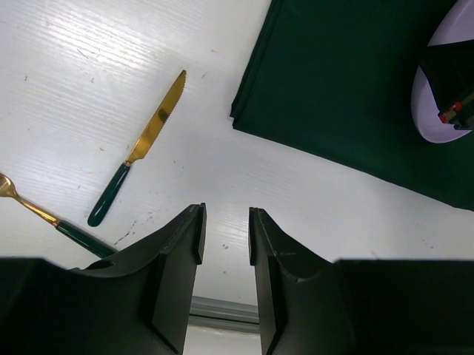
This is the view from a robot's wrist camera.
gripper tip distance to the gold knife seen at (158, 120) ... 19.1 cm
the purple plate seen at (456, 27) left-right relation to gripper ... right
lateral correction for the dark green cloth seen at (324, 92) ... right: 10.3 cm
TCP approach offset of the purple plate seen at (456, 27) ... 23.3 cm
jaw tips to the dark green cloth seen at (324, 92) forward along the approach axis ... 20.2 cm
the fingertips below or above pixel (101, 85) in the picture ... below
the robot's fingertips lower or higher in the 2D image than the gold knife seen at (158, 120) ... lower
